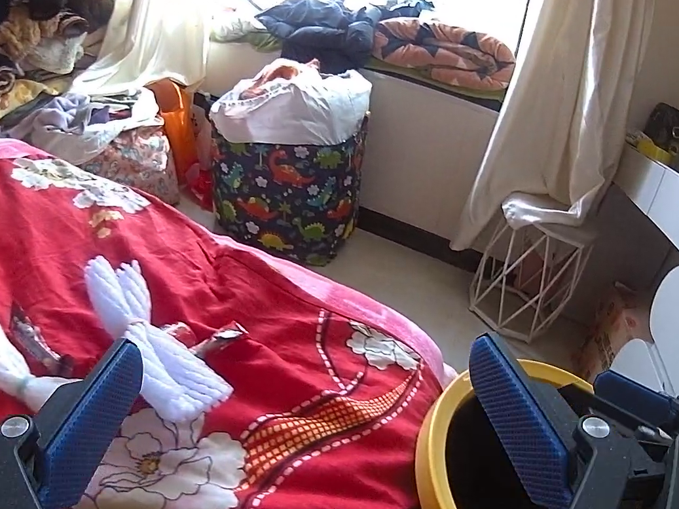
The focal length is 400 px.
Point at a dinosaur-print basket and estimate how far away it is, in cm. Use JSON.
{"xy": [281, 199], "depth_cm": 124.5}
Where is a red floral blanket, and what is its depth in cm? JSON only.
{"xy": [292, 486], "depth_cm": 23.1}
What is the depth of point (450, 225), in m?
1.498
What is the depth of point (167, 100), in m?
1.503
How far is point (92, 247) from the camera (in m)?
0.389
